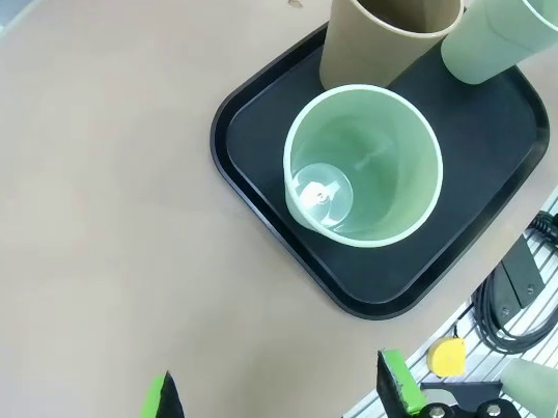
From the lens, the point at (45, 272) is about 332 millimetres away.
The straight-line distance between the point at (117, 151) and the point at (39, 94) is 123 millimetres.
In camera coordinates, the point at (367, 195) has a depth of 314 millimetres.
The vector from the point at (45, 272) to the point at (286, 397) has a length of 278 millimetres.
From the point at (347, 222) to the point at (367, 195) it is 33 millimetres.
